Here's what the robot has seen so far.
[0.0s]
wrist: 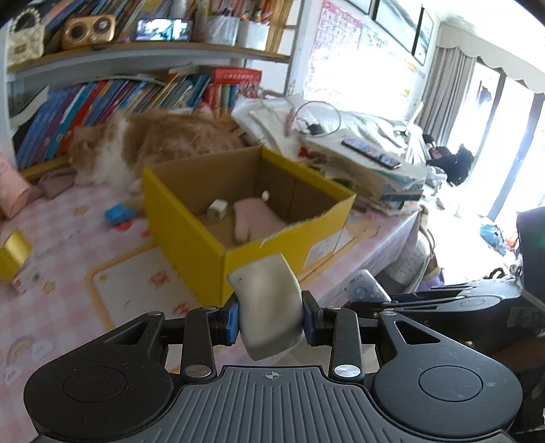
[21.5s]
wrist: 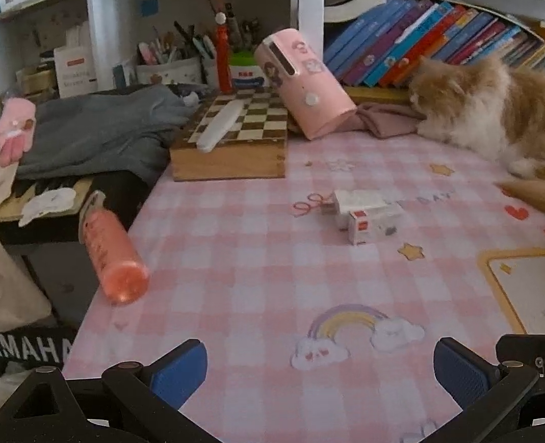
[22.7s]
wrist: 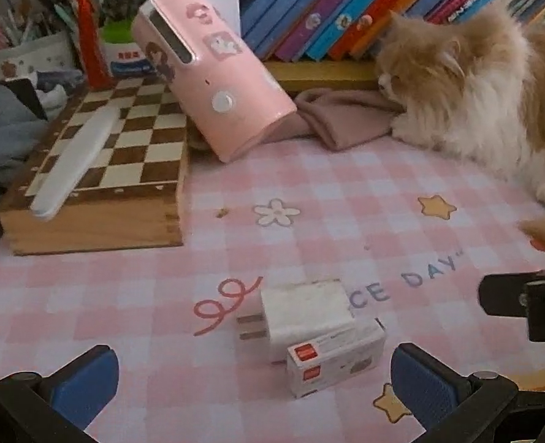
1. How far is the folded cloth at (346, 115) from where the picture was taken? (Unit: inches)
Relative to the camera, the folded cloth at (346, 115) sits at a depth of 18.9 inches.
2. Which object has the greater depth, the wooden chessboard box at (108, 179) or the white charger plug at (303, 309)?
Comparing how far the wooden chessboard box at (108, 179) and the white charger plug at (303, 309) are from the camera, the farther is the wooden chessboard box.
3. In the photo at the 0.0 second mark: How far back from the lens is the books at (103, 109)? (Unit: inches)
As far as I can tell, the books at (103, 109) are 20.6 inches from the camera.
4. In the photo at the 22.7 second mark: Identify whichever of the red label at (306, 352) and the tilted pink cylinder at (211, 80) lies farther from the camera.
Out of the red label at (306, 352) and the tilted pink cylinder at (211, 80), the one further from the camera is the tilted pink cylinder.
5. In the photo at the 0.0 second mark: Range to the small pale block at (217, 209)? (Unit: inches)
The range from the camera to the small pale block at (217, 209) is 17.1 inches.
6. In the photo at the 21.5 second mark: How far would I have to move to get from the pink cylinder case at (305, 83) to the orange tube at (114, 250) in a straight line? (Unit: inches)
A string stretched from the pink cylinder case at (305, 83) to the orange tube at (114, 250) would measure 13.8 inches.
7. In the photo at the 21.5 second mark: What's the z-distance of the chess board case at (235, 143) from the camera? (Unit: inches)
In camera coordinates, the chess board case at (235, 143) has a depth of 18.1 inches.
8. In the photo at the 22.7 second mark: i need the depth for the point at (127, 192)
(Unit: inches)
Measured from the camera, the point at (127, 192) is 12.6 inches away.
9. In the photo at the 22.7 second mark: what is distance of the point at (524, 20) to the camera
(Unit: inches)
The estimated depth of the point at (524, 20) from the camera is 21.0 inches.
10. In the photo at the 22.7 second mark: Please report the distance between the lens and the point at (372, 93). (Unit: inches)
The point at (372, 93) lies at roughly 19.9 inches from the camera.
